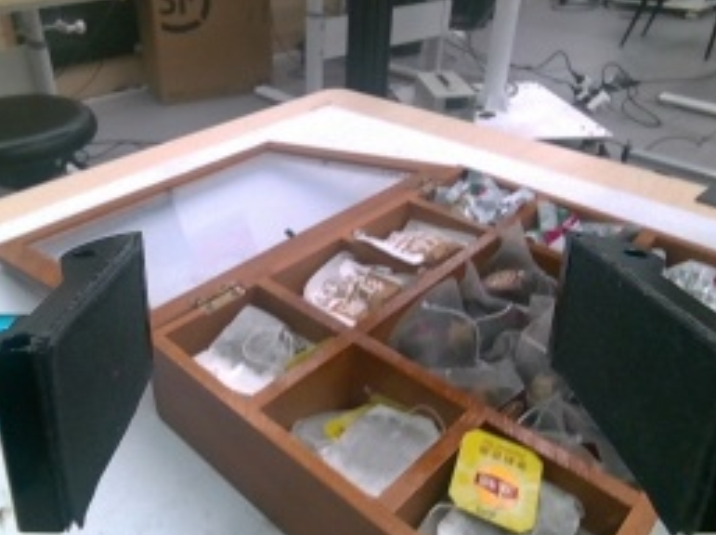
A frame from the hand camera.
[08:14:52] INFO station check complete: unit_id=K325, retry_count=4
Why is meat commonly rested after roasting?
Resting allows the juices to redistribute, so that the meat remains moist when it is carved.
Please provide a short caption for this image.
Gripper over an open wooden tea box
Estimate depth: the yellow tag at <494, 477>.
204 mm
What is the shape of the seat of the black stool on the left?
The seat of the stool is round.
In this image, is the yellow tag at <494, 477> narrower than 44 mm?
Yes
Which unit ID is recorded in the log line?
K325
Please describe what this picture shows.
An open wooden box with compartments of tea bags and small packets rests on a table between two black gripper fingers, with a stool, a cardboard box and cables in the room behind.
